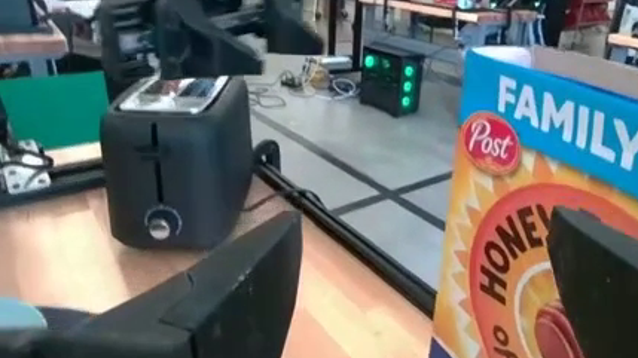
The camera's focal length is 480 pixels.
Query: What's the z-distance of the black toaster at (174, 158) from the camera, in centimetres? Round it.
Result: 55
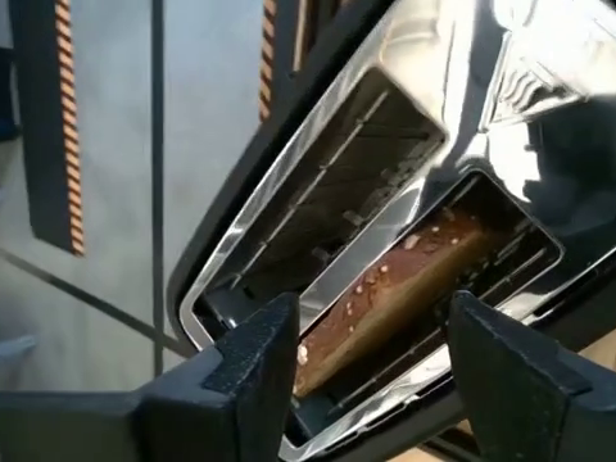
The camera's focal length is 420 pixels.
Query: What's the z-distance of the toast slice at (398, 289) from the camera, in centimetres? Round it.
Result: 13
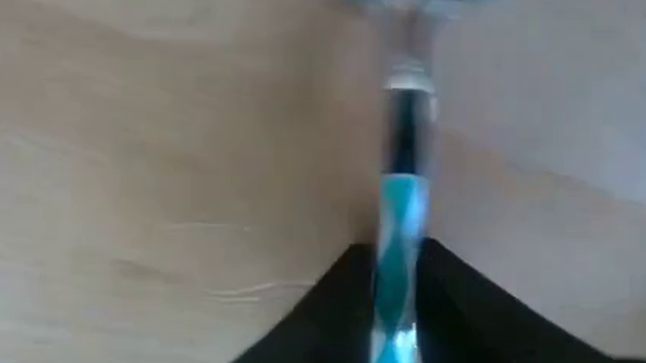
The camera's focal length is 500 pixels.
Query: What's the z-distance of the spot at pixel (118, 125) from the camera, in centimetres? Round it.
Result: 10
